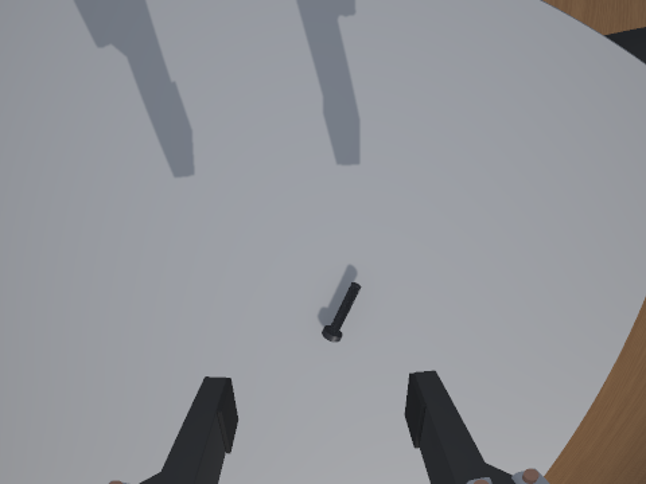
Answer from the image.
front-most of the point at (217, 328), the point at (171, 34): The point at (171, 34).
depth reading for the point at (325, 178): 0.194 m.
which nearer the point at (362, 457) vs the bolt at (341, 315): The bolt at (341, 315).
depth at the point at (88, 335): 0.214 m.
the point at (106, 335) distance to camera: 0.215 m.
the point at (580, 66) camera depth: 0.180 m.
